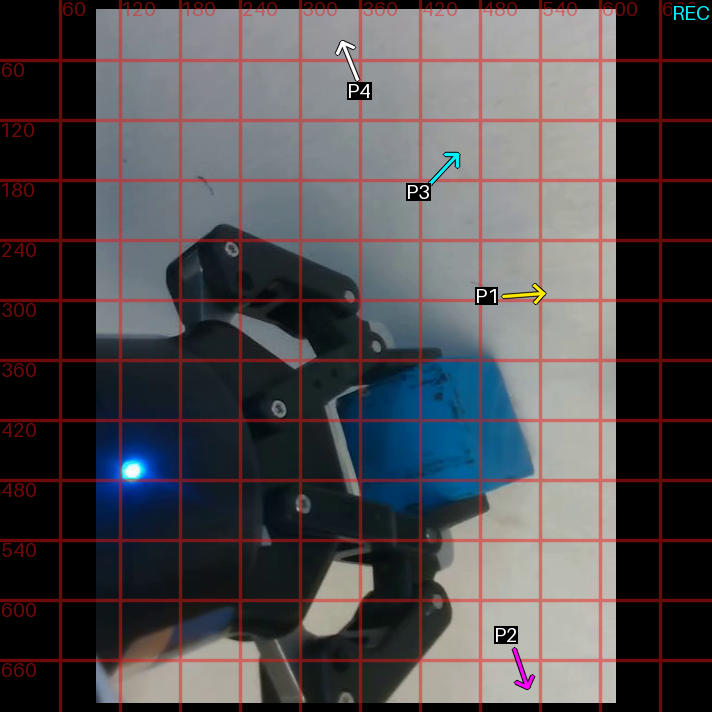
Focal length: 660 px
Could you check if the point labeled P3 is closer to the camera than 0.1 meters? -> No
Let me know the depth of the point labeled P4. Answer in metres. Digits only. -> 0.315
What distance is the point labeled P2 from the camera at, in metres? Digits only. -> 0.275
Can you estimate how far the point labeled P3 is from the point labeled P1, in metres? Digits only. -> 0.072
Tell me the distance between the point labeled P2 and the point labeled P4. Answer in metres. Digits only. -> 0.299
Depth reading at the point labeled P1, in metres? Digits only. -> 0.266
